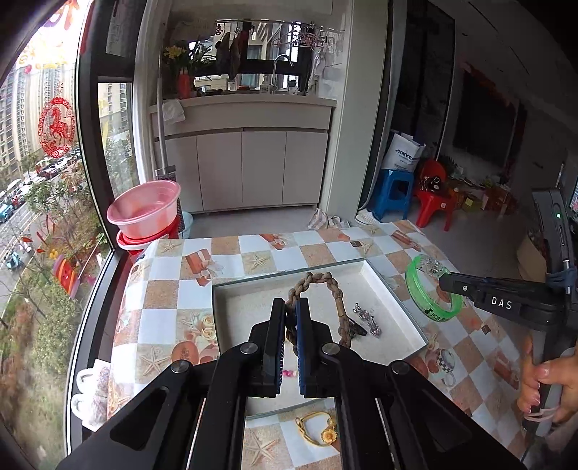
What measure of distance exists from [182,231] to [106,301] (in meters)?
0.662

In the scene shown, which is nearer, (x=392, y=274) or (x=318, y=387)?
(x=318, y=387)

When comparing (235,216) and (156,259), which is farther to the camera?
(235,216)

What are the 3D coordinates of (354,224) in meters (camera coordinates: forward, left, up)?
(1.706, -0.494, 0.181)

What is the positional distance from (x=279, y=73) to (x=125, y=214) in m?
1.553

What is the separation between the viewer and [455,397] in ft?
0.717

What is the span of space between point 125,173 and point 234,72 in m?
1.018

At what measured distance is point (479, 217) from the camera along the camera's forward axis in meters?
2.201

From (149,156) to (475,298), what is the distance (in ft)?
5.125

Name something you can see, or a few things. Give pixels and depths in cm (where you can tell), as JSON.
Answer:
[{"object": "pink basin", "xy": [145, 208], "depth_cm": 98.6}, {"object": "grey tray", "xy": [408, 318], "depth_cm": 31.5}, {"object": "brown braided bracelet", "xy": [334, 289]}, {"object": "silver clip", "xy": [367, 318], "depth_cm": 34.1}, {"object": "flower", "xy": [318, 430], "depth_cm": 20.4}]

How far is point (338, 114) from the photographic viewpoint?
120.7 cm

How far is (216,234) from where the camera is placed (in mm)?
1411

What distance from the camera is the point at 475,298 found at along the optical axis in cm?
13.3

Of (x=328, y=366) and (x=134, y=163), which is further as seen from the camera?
(x=134, y=163)

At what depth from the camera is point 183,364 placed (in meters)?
0.062

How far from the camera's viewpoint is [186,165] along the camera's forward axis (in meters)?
1.252

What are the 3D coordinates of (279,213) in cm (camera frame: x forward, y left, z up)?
(167.1, 9.1, 25.8)

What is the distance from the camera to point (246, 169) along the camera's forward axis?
54.96 inches
